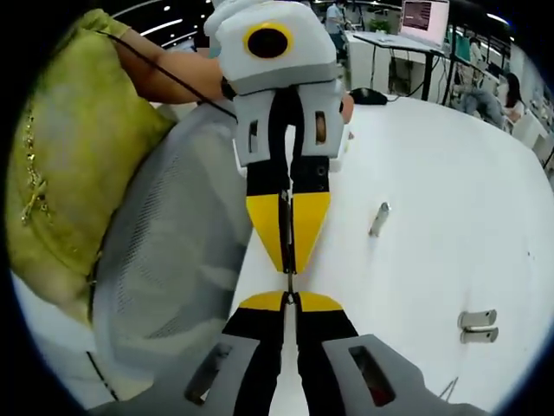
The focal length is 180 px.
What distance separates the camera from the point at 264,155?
11.3cm

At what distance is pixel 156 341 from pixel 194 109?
0.332m

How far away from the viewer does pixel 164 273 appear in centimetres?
17.8

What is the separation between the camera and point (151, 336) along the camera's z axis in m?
0.134

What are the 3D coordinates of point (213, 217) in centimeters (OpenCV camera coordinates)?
(-10.2, 0.7, 24.9)

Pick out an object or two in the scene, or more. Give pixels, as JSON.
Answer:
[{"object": "thin cotter pin", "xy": [290, 281]}]

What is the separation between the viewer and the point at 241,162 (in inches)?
4.62

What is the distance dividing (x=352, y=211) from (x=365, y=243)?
0.163ft

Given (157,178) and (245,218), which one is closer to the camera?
(157,178)

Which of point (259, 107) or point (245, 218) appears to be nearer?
point (259, 107)

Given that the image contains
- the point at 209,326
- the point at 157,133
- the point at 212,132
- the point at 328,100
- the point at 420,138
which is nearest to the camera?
the point at 328,100

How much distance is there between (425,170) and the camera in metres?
0.252

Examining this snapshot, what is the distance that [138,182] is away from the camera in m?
0.166

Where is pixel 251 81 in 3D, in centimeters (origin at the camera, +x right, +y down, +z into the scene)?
(-2.3, -9.1, 10.3)

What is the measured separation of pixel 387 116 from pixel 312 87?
35.7cm

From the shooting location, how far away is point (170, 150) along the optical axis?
200mm

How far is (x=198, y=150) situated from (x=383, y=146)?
32.1 centimetres

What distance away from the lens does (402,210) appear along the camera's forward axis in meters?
0.229
